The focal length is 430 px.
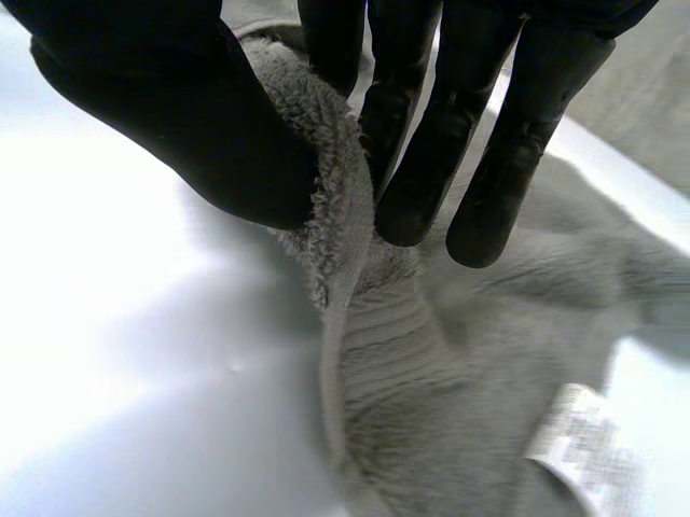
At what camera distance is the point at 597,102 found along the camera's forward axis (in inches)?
22.96

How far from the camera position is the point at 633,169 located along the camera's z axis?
21.15 inches

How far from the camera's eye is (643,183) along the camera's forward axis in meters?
0.513

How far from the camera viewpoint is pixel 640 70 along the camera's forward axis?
0.541 m

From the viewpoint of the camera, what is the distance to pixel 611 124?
57.5cm

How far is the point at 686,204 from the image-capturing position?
0.508m

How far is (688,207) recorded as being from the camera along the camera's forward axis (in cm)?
50.4

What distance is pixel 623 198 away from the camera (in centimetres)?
46.6

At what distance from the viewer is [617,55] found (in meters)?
0.559
